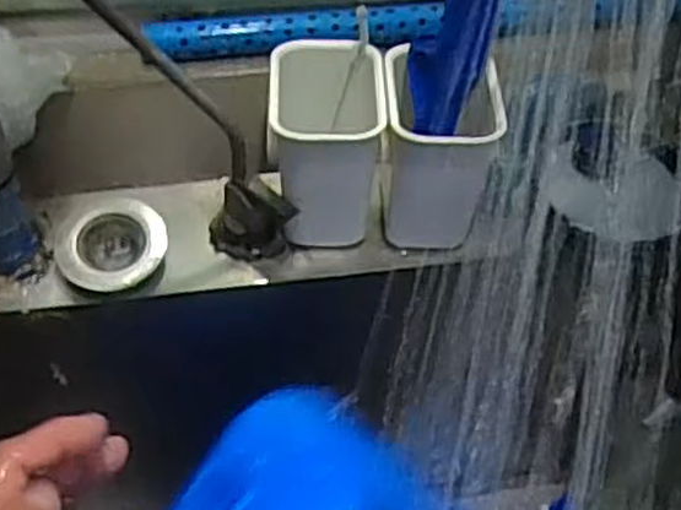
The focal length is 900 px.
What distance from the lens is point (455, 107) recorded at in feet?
1.991

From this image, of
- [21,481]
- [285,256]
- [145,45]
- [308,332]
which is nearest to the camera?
[21,481]

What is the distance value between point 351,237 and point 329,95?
99 mm

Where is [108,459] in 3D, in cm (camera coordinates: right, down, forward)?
(-10.4, 9.2, 40.6)

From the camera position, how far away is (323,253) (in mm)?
643

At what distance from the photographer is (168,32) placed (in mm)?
636

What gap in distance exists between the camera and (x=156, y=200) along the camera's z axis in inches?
26.30

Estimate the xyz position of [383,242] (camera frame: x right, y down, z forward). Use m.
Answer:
(0.030, -0.009, 0.638)

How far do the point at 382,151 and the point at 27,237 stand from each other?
24.4 centimetres

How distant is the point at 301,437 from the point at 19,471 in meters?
0.140

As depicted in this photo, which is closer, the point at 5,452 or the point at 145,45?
the point at 5,452

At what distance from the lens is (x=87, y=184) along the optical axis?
656 millimetres

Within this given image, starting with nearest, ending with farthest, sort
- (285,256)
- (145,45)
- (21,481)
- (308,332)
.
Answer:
(21,481), (145,45), (285,256), (308,332)

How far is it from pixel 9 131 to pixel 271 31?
19.9 cm

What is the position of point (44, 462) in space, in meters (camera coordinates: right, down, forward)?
(-0.120, 0.085, 0.368)

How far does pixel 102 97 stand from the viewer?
645 mm

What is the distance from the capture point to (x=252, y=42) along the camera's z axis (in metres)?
0.657

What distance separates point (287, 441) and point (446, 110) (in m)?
0.266

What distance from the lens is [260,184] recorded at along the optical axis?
1.995ft

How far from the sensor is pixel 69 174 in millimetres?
648

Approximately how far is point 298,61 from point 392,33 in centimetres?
6.5

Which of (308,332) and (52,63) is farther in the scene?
(308,332)
